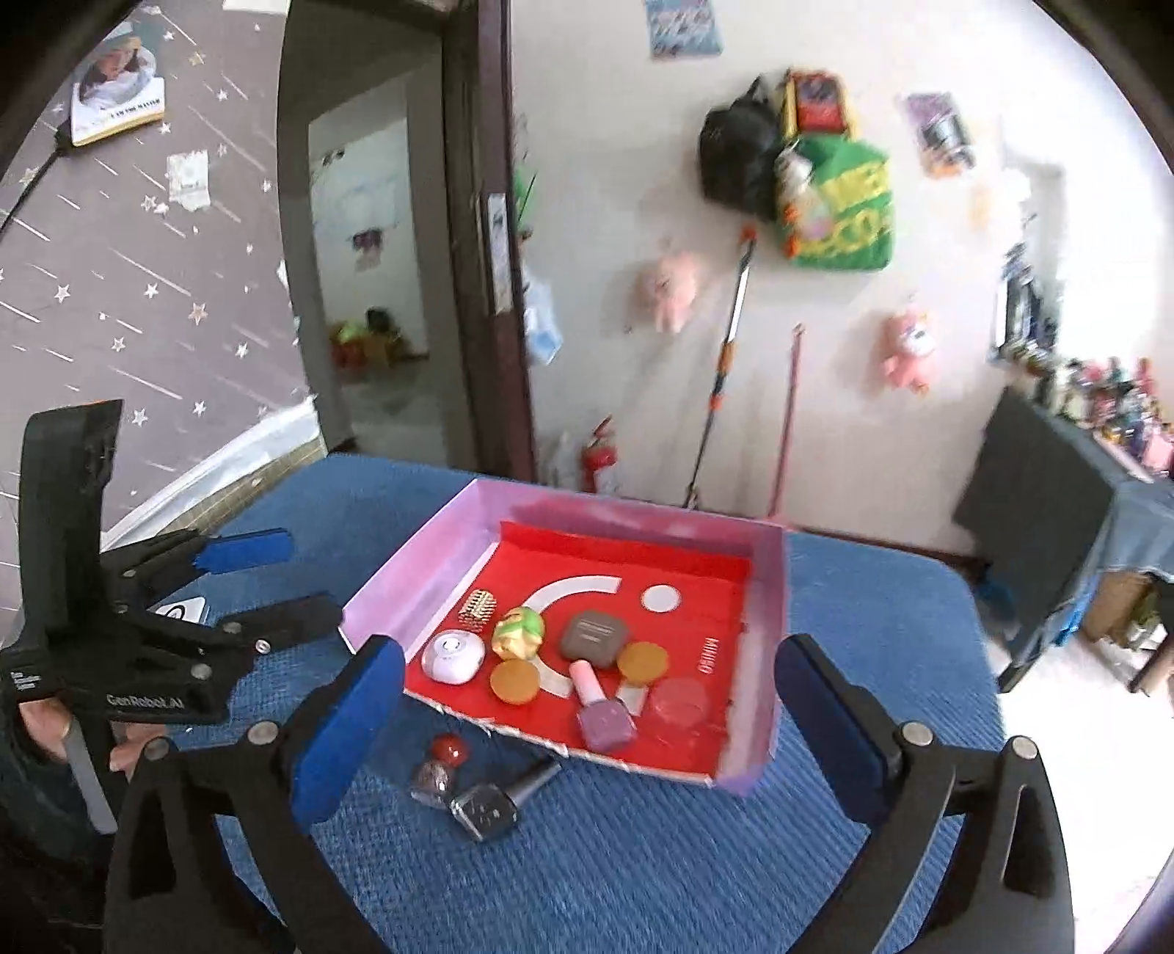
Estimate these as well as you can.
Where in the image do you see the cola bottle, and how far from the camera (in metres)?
I can't answer that: there isn't a cola bottle in the photo.

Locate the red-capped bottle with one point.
(441,767)

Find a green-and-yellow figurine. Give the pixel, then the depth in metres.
(519,632), 0.317 metres

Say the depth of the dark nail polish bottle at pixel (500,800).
0.218 metres

